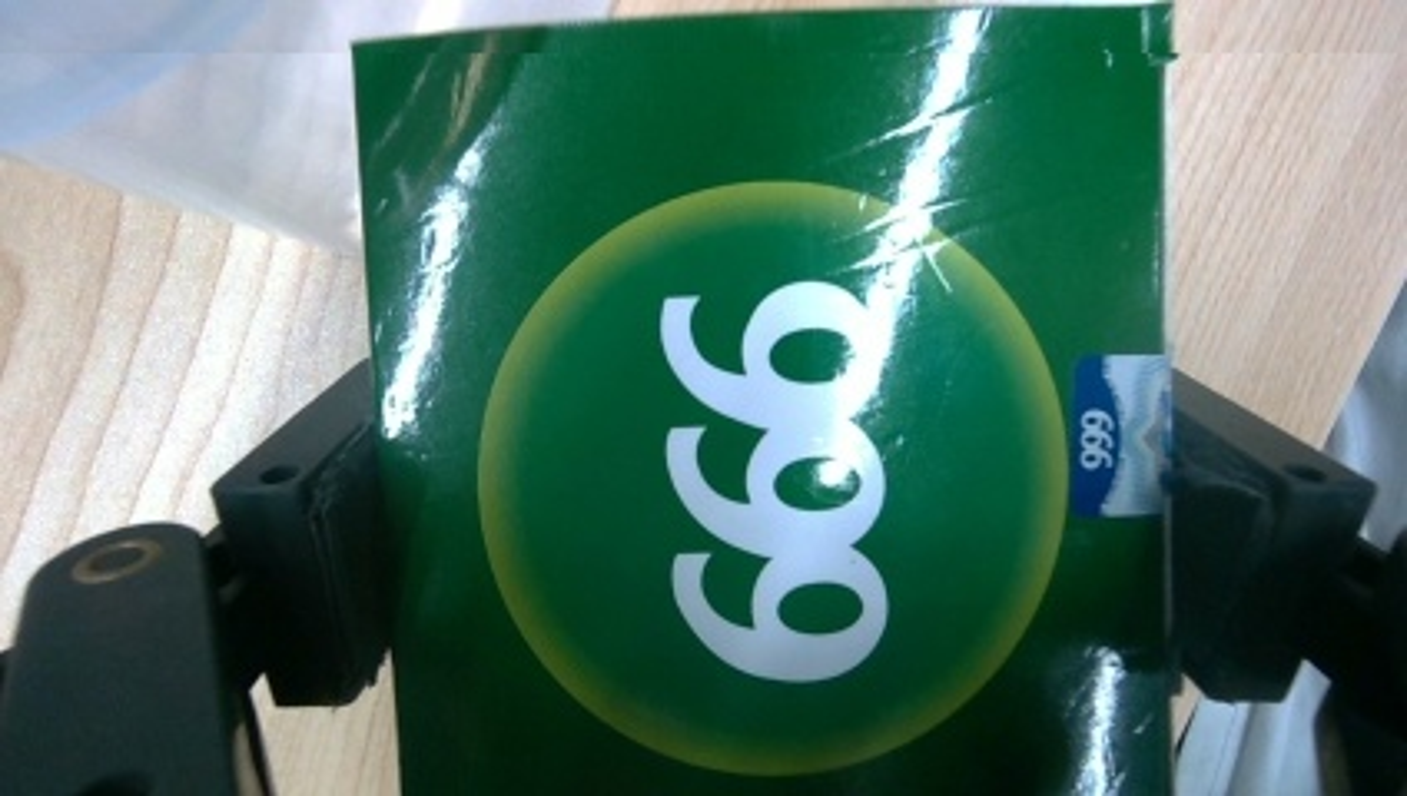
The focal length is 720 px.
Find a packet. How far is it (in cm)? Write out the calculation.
Position in the image: (764, 240)
Opposite edges: (381, 402), (1167, 399)
Apparent size = √((1167 − 381)² + (402 − 399)²) = 786 px
Actual size ≈ 8.1 cm
Distance from the camera = focal length × actual size ÷ apparent size = 720 × 8.1 ÷ 786 = 7.4 cm
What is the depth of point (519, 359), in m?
0.074
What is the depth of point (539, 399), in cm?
7.4
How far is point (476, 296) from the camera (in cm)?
7.3
